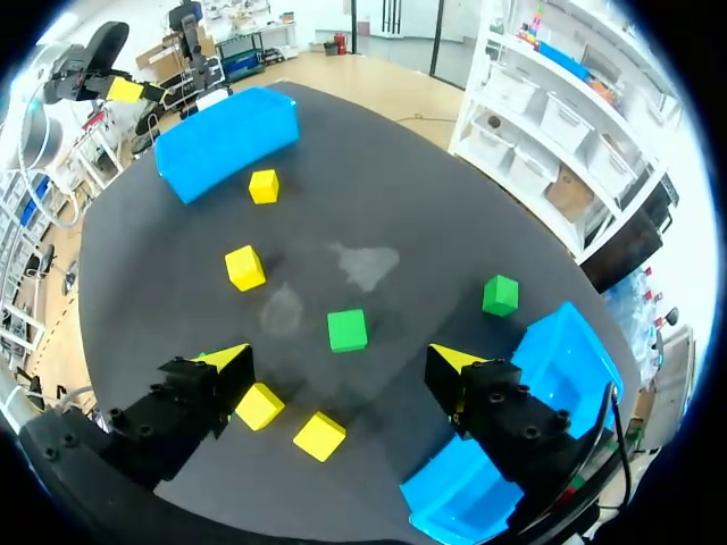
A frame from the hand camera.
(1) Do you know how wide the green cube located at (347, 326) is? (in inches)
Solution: Probably around 1.2in.
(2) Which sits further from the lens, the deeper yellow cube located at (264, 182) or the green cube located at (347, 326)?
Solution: The more distant is the deeper yellow cube.
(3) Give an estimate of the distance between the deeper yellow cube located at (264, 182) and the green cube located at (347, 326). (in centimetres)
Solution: It comes to 20.2cm.
